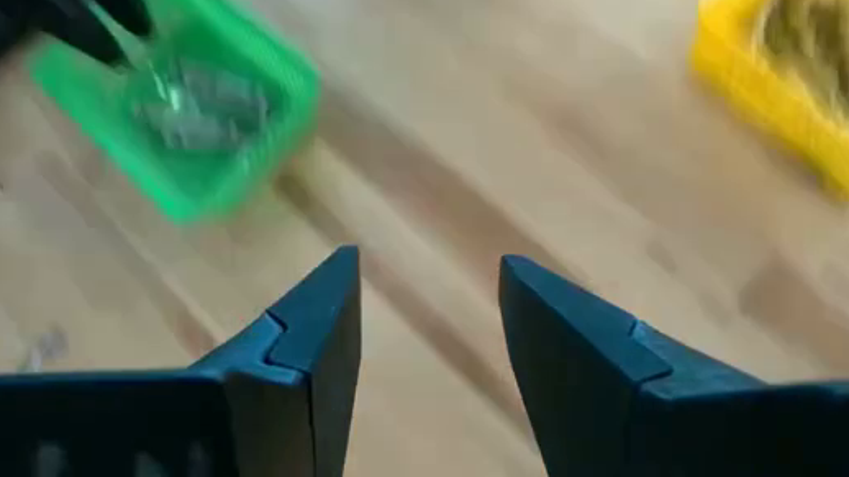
[request] If this photo were rotated a quarter turn clockwise, which part would the yellow bin seen at x=808, y=68 end up in, top or bottom?
[reply] bottom
[request] To set a cup down right next to the yellow bin seen at x=808, y=68, which side of the image should it go on, left or right?
[reply] right
[request] Suppose two copies of the green bin seen at x=181, y=90 slid sideways at the same speed in opposite directions. Which way, right or left, is the one that exits the photo first going?
[reply] left
